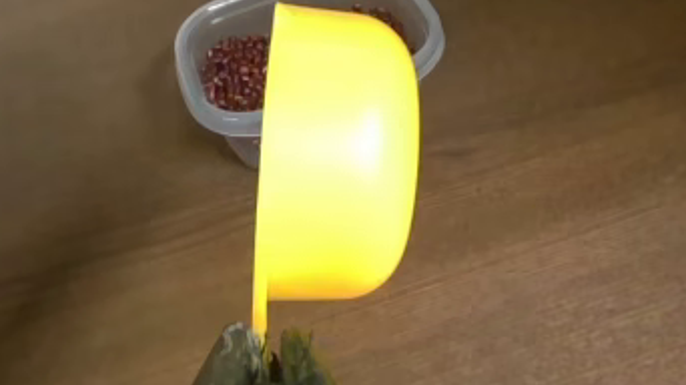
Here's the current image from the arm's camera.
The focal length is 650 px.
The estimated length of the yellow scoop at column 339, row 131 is 0.05 m.
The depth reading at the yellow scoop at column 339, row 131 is 0.09 m.
